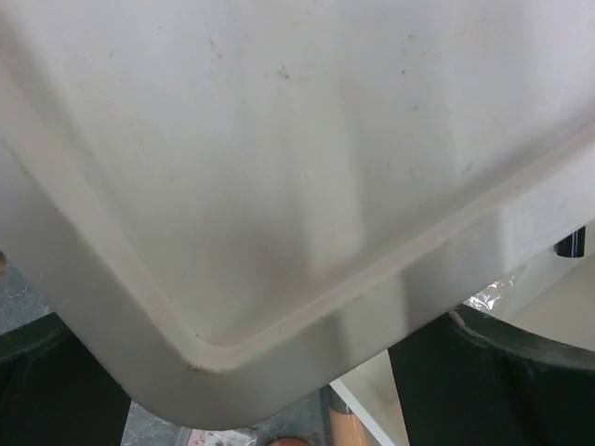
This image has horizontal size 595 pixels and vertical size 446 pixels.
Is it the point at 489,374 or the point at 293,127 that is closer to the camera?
the point at 489,374

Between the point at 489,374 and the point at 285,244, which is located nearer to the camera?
the point at 489,374

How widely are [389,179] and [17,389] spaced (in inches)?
3.40

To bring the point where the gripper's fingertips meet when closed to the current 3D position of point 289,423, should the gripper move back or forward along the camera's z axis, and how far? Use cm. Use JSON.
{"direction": "forward", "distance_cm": 19.9}

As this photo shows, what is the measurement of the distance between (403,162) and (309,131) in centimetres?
2.4

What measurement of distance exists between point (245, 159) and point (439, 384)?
0.236 ft

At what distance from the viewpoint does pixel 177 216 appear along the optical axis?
0.309ft

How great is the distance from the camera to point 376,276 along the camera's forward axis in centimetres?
9.1

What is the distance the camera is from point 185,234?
3.73 inches

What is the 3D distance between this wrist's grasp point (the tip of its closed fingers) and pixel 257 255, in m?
0.05

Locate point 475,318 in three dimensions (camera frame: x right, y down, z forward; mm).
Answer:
(42, 22, 97)

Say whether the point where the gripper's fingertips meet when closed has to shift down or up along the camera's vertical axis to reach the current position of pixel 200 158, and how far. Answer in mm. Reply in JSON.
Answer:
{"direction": "up", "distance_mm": 35}

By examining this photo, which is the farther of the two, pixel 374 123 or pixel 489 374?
pixel 374 123

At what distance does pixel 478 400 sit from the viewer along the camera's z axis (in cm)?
8.2

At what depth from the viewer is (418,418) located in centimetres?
11.2

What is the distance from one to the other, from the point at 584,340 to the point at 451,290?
0.695 ft

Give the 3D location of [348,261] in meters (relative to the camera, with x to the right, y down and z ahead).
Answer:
(0.012, 0.009, 0.097)

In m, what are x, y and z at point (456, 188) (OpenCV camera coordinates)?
(0.039, -0.009, 0.101)

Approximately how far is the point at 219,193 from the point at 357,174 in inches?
1.33

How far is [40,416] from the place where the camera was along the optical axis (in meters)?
0.07

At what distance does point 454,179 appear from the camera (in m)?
0.10

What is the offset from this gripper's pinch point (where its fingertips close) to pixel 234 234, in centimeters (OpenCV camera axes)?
(-0.3, -1.6, -5.2)

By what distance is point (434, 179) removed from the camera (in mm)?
100

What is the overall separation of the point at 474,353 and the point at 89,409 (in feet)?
0.28

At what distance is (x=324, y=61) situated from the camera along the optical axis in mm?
98
